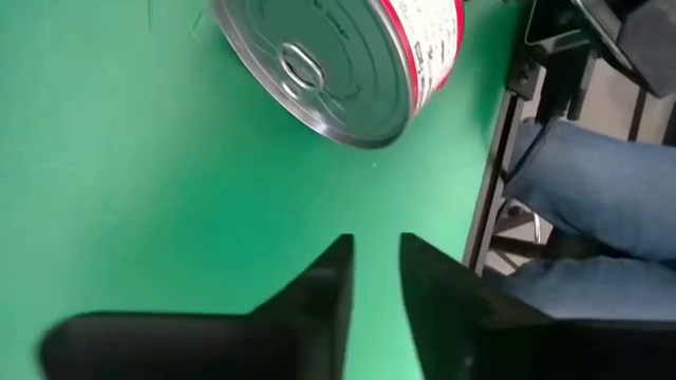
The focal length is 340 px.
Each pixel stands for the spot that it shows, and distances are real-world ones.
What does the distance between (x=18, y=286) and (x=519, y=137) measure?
0.254 metres

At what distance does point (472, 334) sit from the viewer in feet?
0.194

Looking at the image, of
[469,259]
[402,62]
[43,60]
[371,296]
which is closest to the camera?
[402,62]

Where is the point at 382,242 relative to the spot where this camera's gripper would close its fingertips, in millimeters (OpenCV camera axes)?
(11, 6, 65)

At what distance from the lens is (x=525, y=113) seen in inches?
8.44

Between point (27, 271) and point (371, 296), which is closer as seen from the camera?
point (27, 271)

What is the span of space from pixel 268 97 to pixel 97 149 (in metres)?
0.068

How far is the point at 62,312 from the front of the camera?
123 millimetres

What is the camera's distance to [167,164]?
13.5cm

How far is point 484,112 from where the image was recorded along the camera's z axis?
0.649 feet

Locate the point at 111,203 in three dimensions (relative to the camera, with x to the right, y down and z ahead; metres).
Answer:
(-0.086, 0.004, 0.127)

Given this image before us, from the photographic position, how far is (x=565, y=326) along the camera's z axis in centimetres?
3.9

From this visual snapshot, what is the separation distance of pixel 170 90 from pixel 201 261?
2.76 inches

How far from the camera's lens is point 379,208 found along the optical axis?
0.173m

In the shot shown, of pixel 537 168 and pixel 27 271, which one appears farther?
pixel 537 168

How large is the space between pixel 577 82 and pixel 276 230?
185 mm

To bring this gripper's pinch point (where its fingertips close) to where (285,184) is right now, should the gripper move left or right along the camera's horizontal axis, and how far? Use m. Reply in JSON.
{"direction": "left", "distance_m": 0.035}

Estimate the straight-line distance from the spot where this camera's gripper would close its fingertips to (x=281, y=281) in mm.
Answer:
63

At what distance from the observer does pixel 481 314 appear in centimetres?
6.1

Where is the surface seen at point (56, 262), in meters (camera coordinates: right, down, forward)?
(-0.102, 0.025, 0.122)

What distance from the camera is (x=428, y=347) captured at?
8.0 centimetres

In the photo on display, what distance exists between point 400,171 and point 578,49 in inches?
4.88

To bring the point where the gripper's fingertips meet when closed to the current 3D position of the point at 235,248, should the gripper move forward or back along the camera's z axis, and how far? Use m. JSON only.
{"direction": "forward", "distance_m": 0.038}

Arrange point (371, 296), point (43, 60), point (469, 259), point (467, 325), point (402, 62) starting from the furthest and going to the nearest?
point (469, 259), point (371, 296), point (43, 60), point (402, 62), point (467, 325)

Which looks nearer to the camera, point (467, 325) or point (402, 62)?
point (467, 325)

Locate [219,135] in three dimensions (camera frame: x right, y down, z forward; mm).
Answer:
(-51, -24, 141)

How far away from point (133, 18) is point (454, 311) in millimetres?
146
